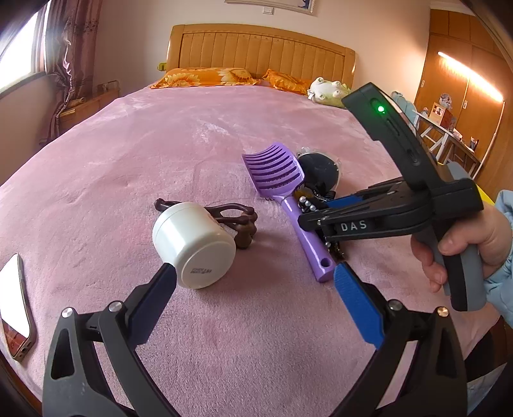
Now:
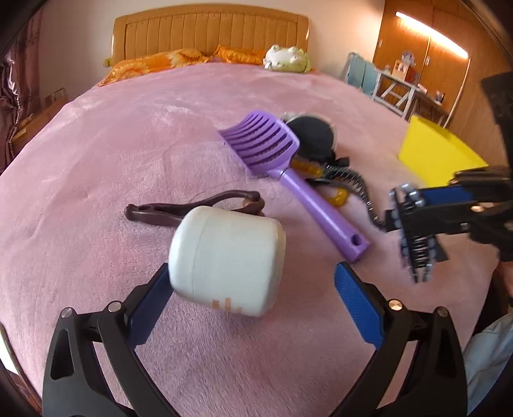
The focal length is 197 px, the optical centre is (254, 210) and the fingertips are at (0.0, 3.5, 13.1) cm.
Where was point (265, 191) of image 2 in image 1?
[267, 210]
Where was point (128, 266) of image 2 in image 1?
[147, 240]
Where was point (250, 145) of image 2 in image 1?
[265, 171]
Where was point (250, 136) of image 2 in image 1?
[266, 164]
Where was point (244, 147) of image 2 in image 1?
[259, 172]
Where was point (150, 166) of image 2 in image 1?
[183, 173]
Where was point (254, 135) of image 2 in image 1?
[269, 164]
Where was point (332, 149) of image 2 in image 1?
[335, 186]
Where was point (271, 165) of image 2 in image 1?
[277, 191]
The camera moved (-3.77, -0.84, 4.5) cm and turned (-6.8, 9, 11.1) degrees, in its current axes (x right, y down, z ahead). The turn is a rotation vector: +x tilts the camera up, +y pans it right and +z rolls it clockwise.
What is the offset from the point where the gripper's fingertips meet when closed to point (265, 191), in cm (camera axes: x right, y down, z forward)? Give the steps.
Same point in image 1: (267, 210)
Lens distortion: small
With the camera's turn undone = (267, 210) rotated by (6.8, -9, -11.1) degrees = (234, 187)
Disparity in x = 234 - 265 = -31 px
Pixels from centre = 234 - 254 = -20 px
Depth = (focal length * move right - pixels from centre * move ahead) / disparity = (197 * (-3.77) - (-20) * 4.5) / (-31) = (-742.69 - (-90)) / (-31) = -652.69 / (-31) = 21.1 cm
Right of the camera = (x - centre x) * depth / focal length = (265 - 254) * 21.1 / 197 = 1.2 cm
Down from the camera = (y - centre y) * depth / focal length = (191 - 210) * 21.1 / 197 = -2.0 cm
Offset = (right, down, depth) - fingertips = (1.2, -2.0, 21.1) - (0.0, 3.5, 13.1) = (1.2, -5.5, 8.0) cm
Would closing now pinch that exact spot? no
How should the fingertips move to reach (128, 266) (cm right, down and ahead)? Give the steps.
Same point in image 1: (147, 240)
Lens distortion: too large to triangulate
Depth by eye: about 12.4 cm
Right of the camera: about -9.7 cm
Down from the camera: about 4.3 cm
Offset = (right, down, depth) - fingertips = (-9.7, 4.3, 12.4) - (0.0, 3.5, 13.1) = (-9.7, 0.8, -0.7) cm
Would closing now pinch that exact spot? no
